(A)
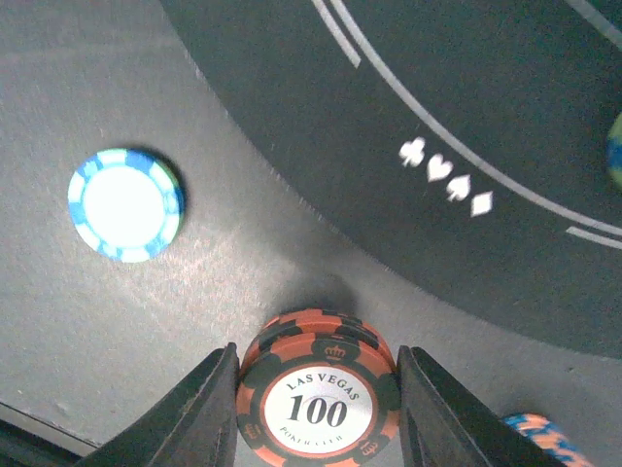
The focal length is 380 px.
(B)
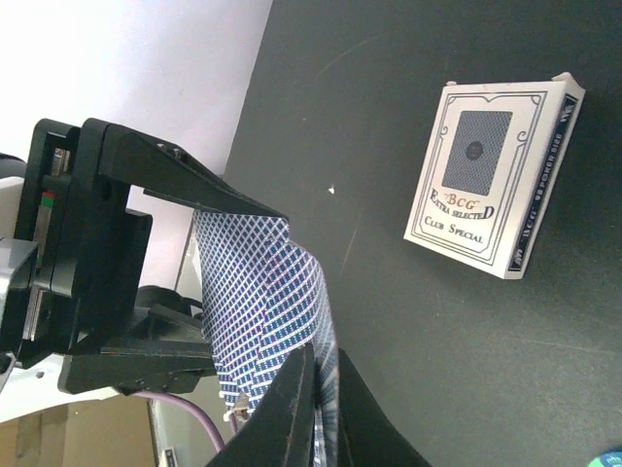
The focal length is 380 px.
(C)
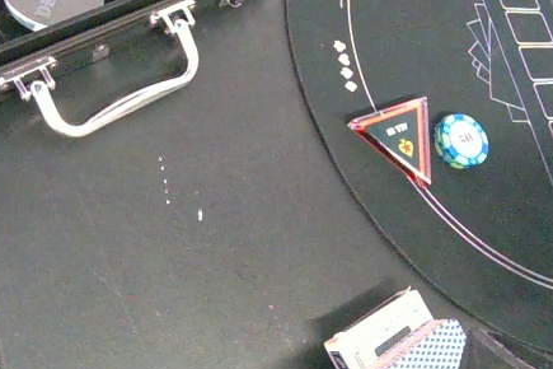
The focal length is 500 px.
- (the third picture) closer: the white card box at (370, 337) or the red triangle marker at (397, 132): the white card box
